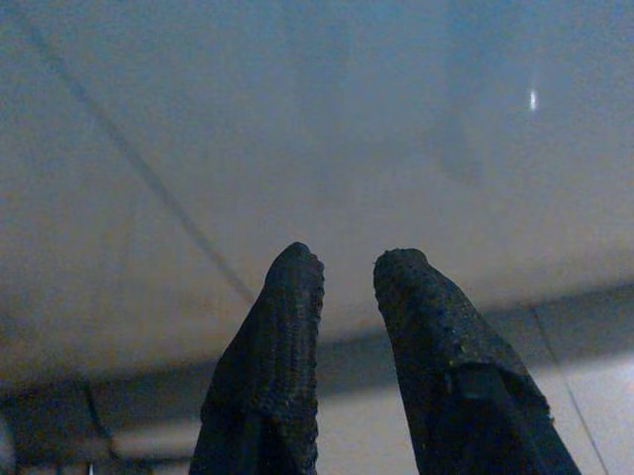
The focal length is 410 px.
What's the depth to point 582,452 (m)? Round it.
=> ~0.57 m
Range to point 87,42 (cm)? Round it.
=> ~19 cm
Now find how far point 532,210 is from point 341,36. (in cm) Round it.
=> ~28 cm
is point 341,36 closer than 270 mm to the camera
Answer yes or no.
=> yes
